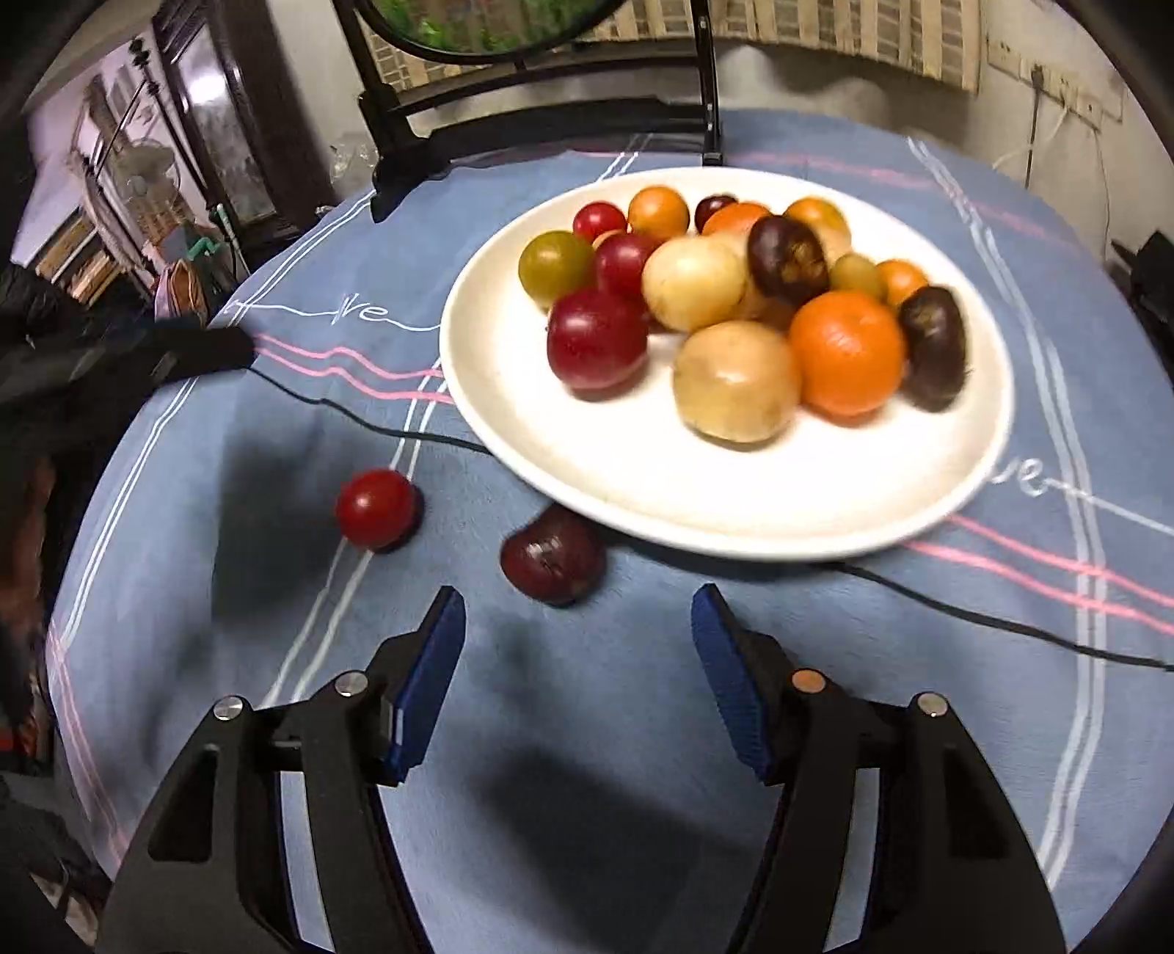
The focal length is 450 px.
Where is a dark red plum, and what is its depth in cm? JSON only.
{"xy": [552, 558], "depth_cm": 13.2}
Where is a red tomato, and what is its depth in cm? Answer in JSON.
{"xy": [376, 508], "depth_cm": 15.3}
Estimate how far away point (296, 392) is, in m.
0.233
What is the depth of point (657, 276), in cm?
14.5
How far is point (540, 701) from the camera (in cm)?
12.7
